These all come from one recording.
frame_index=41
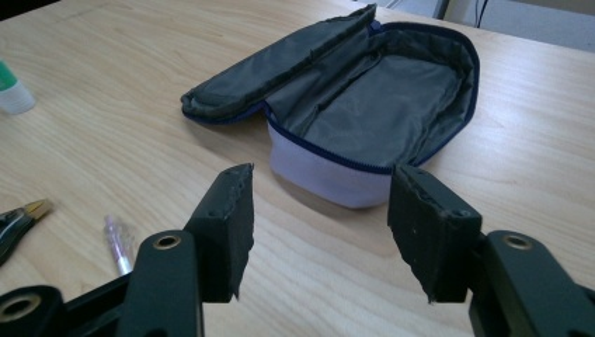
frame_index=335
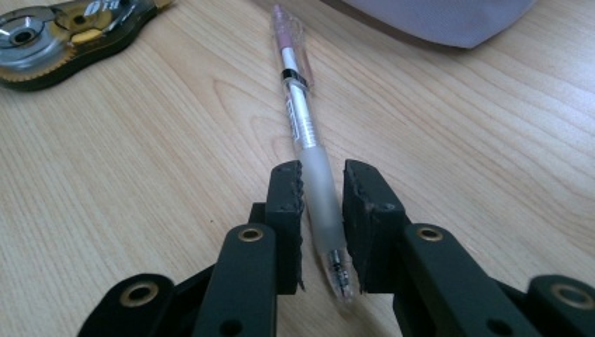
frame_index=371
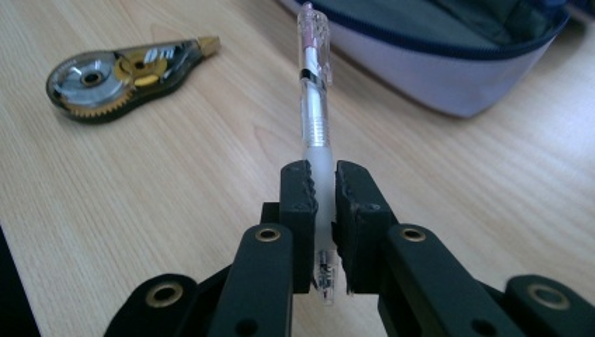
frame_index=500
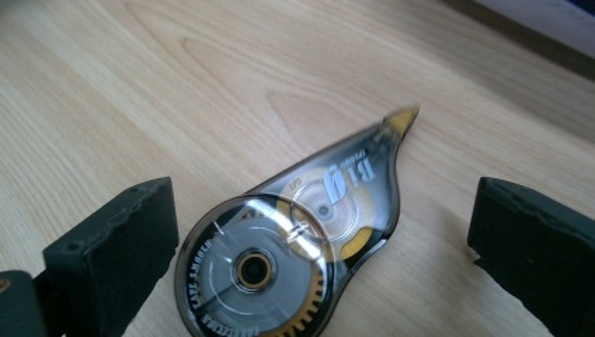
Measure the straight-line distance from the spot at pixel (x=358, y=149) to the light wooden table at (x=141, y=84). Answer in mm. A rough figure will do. 108 mm.
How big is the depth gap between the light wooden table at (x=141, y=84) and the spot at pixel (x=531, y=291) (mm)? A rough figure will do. 76 mm.
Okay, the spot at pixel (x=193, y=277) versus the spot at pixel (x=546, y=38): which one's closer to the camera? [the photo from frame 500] The spot at pixel (x=193, y=277).
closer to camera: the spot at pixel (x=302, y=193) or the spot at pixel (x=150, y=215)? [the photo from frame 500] The spot at pixel (x=150, y=215).
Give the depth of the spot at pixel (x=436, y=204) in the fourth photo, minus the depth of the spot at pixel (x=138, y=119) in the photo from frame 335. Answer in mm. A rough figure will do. -35 mm.
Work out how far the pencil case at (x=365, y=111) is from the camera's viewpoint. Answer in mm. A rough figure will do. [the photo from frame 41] 274 mm.
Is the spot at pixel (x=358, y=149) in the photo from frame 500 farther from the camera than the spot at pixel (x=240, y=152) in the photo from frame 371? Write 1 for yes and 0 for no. 0
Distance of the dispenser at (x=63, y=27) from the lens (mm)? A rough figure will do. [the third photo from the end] 154 mm.
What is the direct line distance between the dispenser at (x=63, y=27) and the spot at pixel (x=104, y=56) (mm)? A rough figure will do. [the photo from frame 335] 22 mm.
